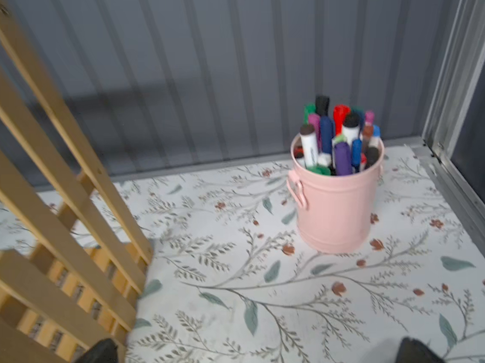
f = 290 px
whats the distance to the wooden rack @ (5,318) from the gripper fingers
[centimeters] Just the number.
19.0
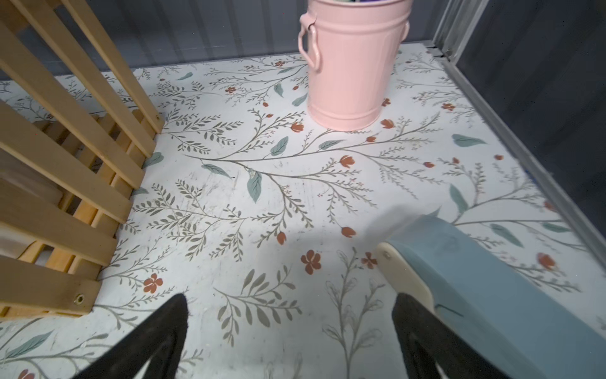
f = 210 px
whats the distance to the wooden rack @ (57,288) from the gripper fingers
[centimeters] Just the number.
16.8
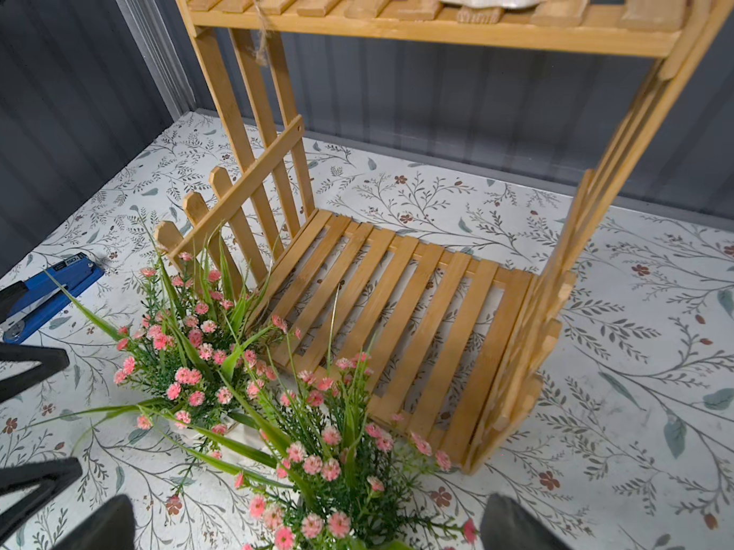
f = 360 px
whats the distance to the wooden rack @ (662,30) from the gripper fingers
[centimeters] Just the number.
21.4
